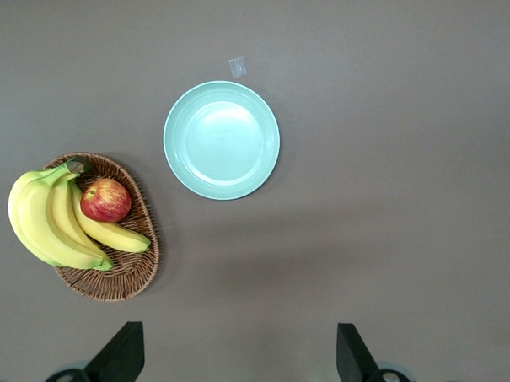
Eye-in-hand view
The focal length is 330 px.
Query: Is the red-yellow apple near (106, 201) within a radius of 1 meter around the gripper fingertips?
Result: Yes.
